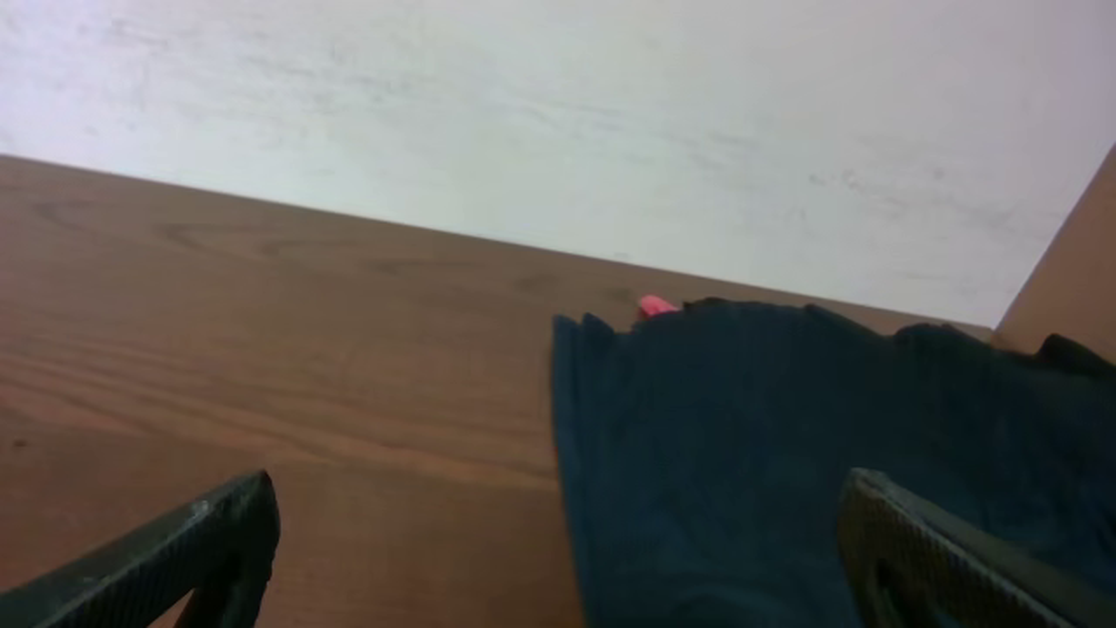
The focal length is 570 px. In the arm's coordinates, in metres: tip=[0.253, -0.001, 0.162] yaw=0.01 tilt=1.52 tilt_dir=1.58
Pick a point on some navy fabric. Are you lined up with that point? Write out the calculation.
Navy fabric: at (726, 407)
Where the gripper would land if lowered vertically: below the picture
Gap right in the picture: about 0.142 m
Gap up in the picture: about 0.255 m
Picture right, in the arm's axes = (cos(yaw), sin(yaw)) = (cos(0.01), sin(0.01)) = (1.000, 0.010)
Picture up, in the arm's axes = (-sin(yaw), cos(yaw)) = (-0.010, 1.000)
Move = gap right * picture right + gap up * picture up = 0.142 * (1.000, 0.010) + 0.255 * (-0.010, 1.000) = (0.139, 0.256) m
New position = tip + move = (0.253, -0.001) + (0.139, 0.256) = (0.392, 0.255) m
Distance to move = sqrt(0.139^2 + 0.256^2) = 0.291 m
Lined up (within 0.02 m)? 0.291 >= 0.02, so no
